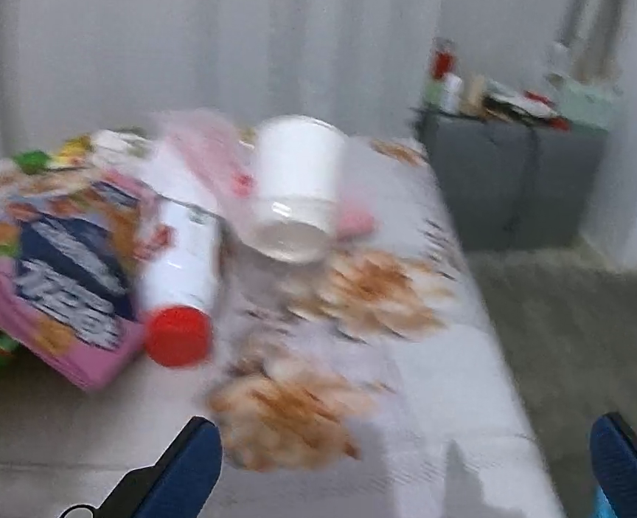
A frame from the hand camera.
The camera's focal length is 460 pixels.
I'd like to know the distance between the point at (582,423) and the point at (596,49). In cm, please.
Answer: 119
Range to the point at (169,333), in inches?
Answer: 9
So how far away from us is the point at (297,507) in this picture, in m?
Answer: 0.19
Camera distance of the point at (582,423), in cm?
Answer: 74
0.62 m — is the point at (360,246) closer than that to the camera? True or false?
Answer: true
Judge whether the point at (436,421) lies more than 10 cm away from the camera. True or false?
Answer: true
